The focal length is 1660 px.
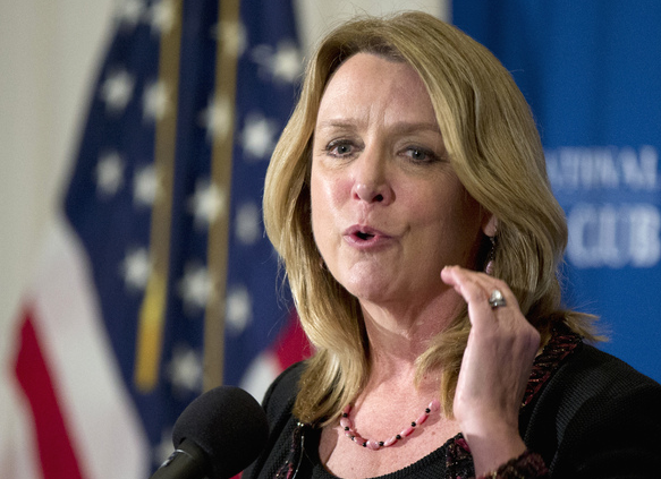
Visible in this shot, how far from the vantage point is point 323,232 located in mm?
3297

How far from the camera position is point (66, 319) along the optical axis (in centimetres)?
732

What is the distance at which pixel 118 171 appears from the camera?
734cm

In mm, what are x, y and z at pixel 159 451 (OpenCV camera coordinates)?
(-730, 904, 7075)

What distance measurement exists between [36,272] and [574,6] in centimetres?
290

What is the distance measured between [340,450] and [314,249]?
700mm

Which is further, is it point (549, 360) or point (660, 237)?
point (660, 237)

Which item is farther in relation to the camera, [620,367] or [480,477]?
[620,367]

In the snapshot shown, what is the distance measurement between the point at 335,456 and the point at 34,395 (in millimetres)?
4232

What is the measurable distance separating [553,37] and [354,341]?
2505 millimetres

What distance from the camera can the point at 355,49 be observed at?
352 centimetres

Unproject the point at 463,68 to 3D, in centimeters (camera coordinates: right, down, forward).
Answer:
(25, -32, 313)

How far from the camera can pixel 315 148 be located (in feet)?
11.3

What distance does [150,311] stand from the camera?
712 cm

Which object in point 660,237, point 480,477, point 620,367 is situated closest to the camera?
point 480,477

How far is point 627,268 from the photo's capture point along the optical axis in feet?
18.3

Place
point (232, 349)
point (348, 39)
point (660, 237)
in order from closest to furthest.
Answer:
point (348, 39) < point (660, 237) < point (232, 349)

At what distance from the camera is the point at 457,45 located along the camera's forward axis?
3183 millimetres

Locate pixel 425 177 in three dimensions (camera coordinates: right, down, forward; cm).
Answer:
(18, -12, 309)

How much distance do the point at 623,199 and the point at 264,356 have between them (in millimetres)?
1858

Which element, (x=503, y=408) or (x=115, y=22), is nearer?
(x=503, y=408)

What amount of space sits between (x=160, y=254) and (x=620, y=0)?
2.41m

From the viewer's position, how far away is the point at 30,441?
7295 millimetres
